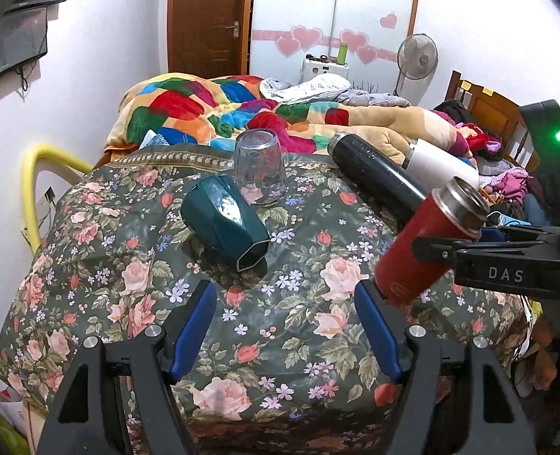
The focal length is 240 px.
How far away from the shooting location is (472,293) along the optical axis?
227 mm

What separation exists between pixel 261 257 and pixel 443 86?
205.0 centimetres

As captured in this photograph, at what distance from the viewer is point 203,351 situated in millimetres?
185

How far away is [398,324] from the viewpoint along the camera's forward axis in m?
0.079

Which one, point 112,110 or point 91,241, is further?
point 112,110

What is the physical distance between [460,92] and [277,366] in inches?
73.65

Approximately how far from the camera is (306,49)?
162.5 centimetres

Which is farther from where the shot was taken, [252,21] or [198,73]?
[198,73]

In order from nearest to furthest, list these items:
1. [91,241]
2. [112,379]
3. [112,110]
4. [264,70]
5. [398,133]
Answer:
[112,379] < [91,241] < [398,133] < [112,110] < [264,70]

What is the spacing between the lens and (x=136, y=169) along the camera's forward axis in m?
0.492

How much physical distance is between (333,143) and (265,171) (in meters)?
0.136

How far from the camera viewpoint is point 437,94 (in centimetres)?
139.2

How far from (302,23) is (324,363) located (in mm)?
2247

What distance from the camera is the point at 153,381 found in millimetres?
51

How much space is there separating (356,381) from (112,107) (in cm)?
204.8

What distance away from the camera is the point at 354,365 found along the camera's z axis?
0.595 ft

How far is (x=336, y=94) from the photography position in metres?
0.775

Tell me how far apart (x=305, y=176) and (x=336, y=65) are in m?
1.675

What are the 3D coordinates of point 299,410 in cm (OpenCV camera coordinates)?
(1.5, 15.7, 15.7)

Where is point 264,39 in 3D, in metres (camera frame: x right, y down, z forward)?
(-0.149, -1.599, 1.545)

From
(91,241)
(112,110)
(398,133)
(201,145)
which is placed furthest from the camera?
(112,110)

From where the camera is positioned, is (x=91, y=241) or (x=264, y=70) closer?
(x=91, y=241)

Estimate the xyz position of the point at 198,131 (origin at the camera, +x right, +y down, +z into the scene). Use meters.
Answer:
(-0.221, -0.258, 0.572)
